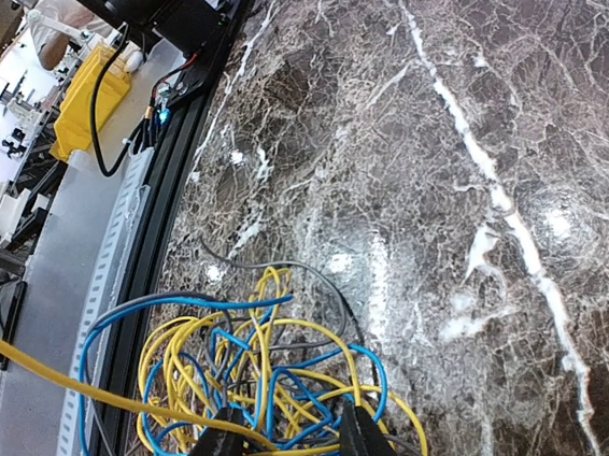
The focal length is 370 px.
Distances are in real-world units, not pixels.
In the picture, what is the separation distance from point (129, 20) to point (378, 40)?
9.79 inches

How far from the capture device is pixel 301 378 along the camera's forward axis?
141mm

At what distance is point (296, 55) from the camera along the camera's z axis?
0.26m

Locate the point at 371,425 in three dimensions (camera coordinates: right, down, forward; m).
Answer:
(0.016, 0.045, 0.076)

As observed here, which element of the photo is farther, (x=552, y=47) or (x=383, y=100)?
(x=383, y=100)

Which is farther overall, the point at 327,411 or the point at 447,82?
the point at 447,82

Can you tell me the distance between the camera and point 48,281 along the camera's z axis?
1.350 ft

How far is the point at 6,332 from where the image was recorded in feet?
1.59

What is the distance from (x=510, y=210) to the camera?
0.12 metres

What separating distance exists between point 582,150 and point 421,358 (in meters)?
0.10

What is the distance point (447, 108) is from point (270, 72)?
0.16m

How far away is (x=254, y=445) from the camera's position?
0.281 ft

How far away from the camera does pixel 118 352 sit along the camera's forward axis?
23.5 centimetres

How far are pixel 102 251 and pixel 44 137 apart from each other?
2.93 meters

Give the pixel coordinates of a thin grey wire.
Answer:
[323, 279]

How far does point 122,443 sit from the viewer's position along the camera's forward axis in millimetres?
193

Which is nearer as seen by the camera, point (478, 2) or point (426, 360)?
point (426, 360)

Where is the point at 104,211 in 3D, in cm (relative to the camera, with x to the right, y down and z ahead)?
(-21.6, -1.9, 35.9)
